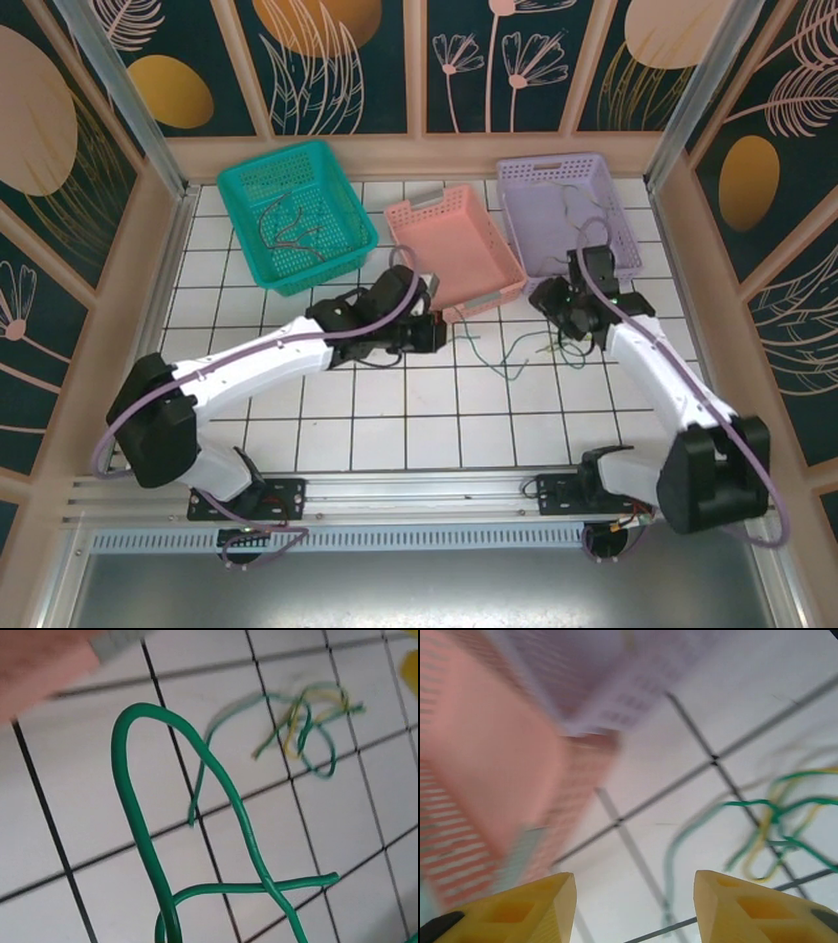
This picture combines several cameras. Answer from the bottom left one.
For this photo, is the surface at column 289, row 676 or the surface at column 251, row 941 closer to the camera?
=> The surface at column 251, row 941
How far into the scene is the surface at column 76, row 709, counting from the camera in cm? No need to be exact.
=> 25 cm
Find the distance between the surface at column 347, row 940 and the camera. In cm, please. No need to be exact.
=> 37 cm
From the camera's point of view, is the surface at column 20, row 689 or the surface at column 333, row 912 farther away?
=> The surface at column 333, row 912
